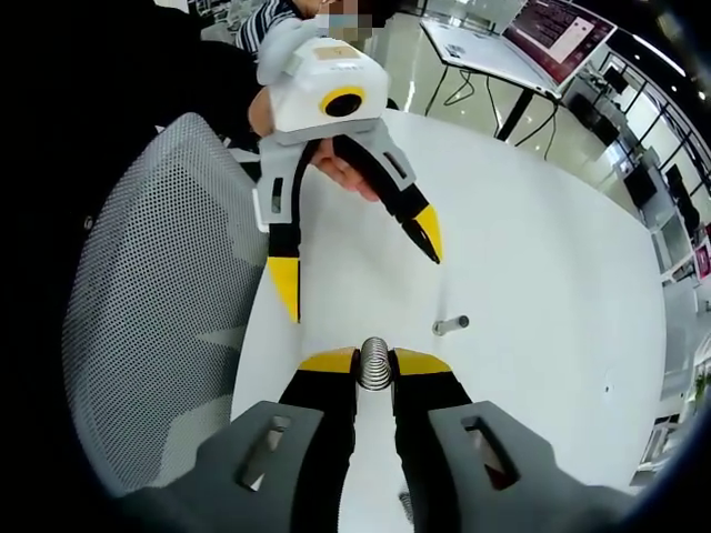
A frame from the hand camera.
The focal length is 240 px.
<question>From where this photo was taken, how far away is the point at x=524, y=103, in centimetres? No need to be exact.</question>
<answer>Somewhere near 48 cm.</answer>
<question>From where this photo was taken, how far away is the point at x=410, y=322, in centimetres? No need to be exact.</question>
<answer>Somewhere near 25 cm.</answer>
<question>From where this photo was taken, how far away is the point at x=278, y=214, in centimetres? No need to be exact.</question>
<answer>Somewhere near 15 cm.</answer>
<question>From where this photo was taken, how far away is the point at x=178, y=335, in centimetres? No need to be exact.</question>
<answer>Somewhere near 17 cm.</answer>
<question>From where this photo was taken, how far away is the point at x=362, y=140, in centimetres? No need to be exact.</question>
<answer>Somewhere near 17 cm.</answer>
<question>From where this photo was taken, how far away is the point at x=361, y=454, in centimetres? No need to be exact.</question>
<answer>Somewhere near 18 cm.</answer>
